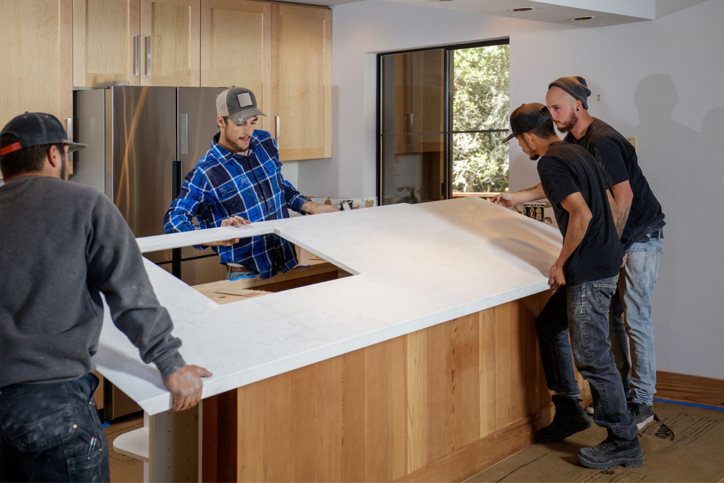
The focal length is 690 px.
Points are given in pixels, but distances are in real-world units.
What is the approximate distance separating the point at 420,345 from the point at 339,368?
37 cm

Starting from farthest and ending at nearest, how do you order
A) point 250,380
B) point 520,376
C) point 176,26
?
point 176,26 > point 520,376 > point 250,380

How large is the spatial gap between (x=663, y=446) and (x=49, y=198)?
2628mm

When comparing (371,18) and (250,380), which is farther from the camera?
(371,18)

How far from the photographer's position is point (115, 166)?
3871mm

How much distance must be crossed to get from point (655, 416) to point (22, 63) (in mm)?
3668

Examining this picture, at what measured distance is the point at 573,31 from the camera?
151 inches

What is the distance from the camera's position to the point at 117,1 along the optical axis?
400cm

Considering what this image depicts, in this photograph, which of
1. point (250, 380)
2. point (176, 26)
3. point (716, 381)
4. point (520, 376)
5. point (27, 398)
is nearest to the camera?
point (27, 398)

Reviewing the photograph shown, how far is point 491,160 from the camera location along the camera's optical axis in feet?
14.7

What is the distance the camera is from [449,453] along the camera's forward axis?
2418mm

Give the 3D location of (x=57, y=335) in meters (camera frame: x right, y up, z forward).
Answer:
(-0.62, -0.19, 1.40)

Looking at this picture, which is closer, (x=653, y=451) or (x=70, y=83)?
(x=653, y=451)

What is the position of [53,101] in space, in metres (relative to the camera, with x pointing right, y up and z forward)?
(-1.70, 0.77, 3.84)

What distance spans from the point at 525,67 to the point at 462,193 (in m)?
0.97

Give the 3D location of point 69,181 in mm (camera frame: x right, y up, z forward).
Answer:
(-606, 123, 1437)

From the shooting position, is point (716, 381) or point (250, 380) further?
point (716, 381)

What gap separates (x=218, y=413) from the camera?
5.82 ft

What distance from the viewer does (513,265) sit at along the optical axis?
2.72m

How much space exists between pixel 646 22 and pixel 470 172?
1421 mm

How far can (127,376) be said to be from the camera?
154 centimetres

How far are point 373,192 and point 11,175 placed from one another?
3.69m

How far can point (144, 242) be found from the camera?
233cm
